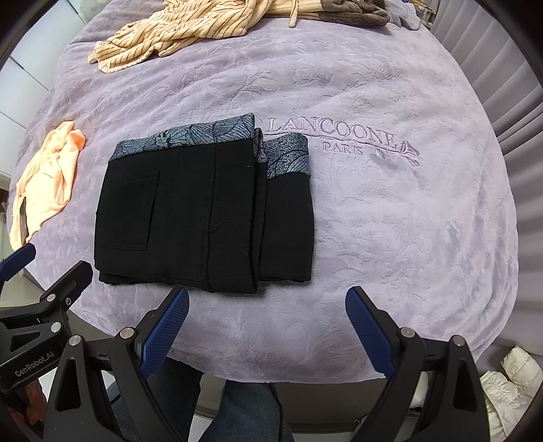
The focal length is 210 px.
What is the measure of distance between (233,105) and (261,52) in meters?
0.16

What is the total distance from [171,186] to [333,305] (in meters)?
0.23

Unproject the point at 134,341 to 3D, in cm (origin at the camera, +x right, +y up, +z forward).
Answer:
(-5.1, -4.2, 6.0)

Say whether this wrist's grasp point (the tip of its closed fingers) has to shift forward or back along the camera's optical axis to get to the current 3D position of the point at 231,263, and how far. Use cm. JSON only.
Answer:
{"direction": "forward", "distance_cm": 8.1}

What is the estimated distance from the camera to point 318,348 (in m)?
0.21

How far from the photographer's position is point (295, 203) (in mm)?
227

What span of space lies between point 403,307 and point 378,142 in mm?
230

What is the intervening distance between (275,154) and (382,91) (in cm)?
25.2

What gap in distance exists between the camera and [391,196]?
9.51 inches

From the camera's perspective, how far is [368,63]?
0.889 feet

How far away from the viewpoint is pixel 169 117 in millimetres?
313

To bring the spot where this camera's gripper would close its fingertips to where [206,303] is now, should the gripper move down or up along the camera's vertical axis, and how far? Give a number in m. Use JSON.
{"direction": "down", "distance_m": 0.051}

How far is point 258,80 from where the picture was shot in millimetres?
292

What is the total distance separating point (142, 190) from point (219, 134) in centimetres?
12.1

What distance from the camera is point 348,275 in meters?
0.22

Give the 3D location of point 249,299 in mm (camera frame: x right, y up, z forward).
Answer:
(-22, -78, 232)

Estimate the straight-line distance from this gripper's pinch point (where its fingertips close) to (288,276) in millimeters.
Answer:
89

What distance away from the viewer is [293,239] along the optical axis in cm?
22.1

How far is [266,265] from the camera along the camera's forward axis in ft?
0.71

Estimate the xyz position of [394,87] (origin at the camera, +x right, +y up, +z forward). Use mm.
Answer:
(235, 270, 271)

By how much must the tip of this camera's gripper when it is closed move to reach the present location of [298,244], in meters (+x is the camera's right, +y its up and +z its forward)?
(0.030, 0.023, 0.091)

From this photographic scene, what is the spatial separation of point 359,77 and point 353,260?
31.7 centimetres
